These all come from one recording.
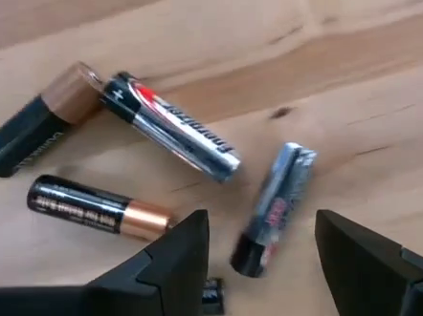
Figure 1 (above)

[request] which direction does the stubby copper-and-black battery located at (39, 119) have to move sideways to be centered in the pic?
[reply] right
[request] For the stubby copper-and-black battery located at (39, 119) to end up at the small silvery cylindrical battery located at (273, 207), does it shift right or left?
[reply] right
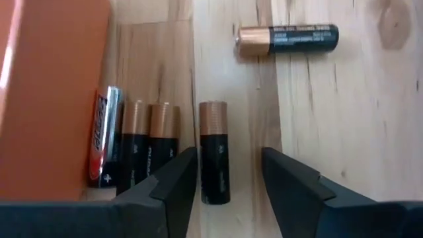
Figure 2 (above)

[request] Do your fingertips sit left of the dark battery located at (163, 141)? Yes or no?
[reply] No.
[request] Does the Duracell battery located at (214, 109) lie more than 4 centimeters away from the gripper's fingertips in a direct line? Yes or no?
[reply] No.
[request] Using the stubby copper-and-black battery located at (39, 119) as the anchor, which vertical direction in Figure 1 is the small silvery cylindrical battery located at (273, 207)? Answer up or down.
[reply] down
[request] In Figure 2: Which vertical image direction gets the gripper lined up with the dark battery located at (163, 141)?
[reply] up
